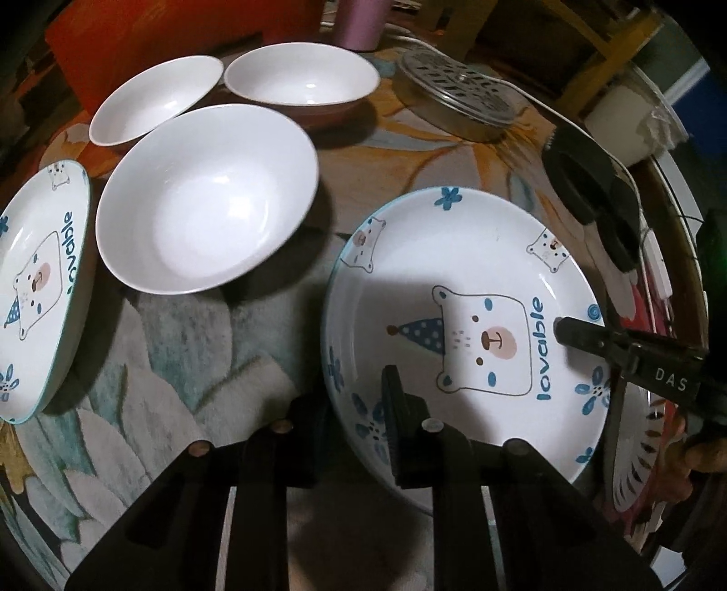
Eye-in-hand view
Q1. From where this photo was taken, how far away is pixel 258,402 in centimeters?
A1. From the lens, pixel 258,402 is about 13.0 centimetres away.

Q2. If I'm looking through this camera, how far away is pixel 519,325 in centimeters?
A2. Pixel 519,325 appears at a camera distance of 15.7 centimetres.

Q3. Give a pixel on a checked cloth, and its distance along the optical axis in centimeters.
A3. No checked cloth in view, so I can't say.

Q4. Locate a bear plate with one point.
A4. 473,337

